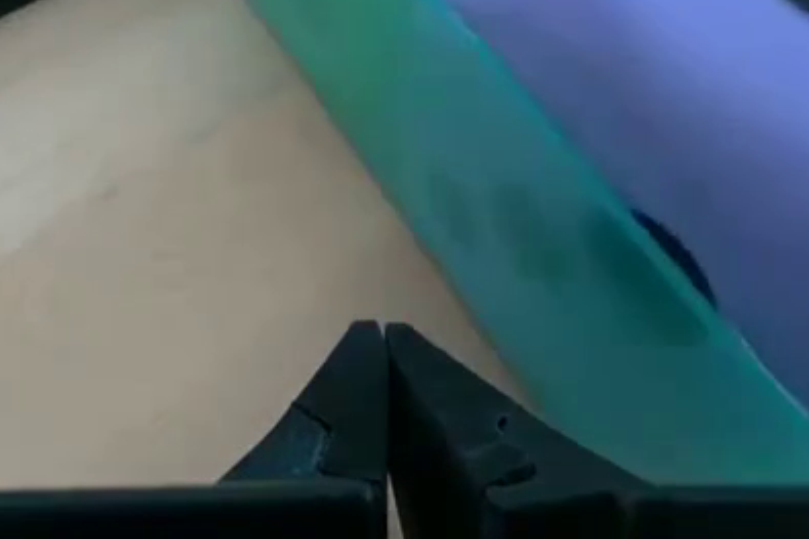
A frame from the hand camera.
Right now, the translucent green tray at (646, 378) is 4.0 centimetres from the gripper tips.
